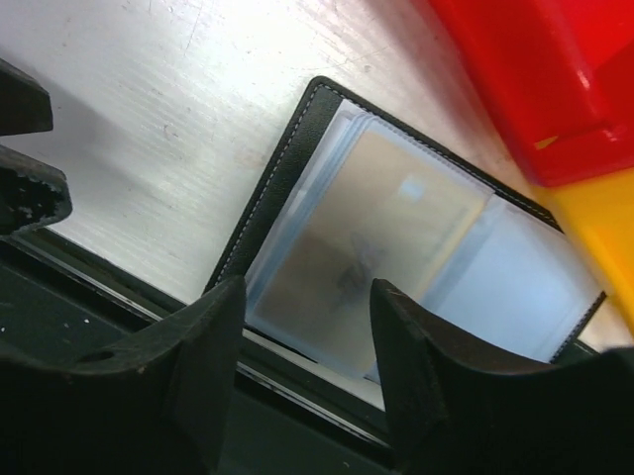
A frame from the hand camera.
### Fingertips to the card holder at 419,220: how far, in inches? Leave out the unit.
2.0

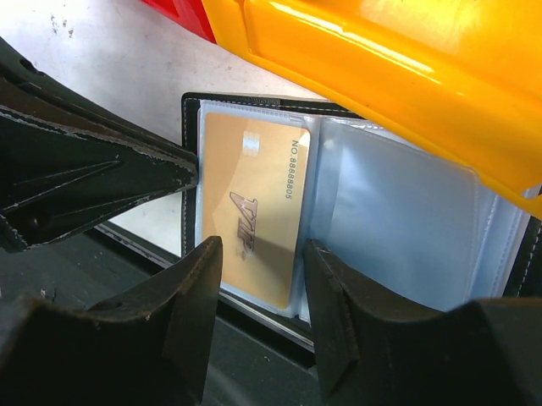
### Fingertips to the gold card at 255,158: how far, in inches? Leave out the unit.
1.5

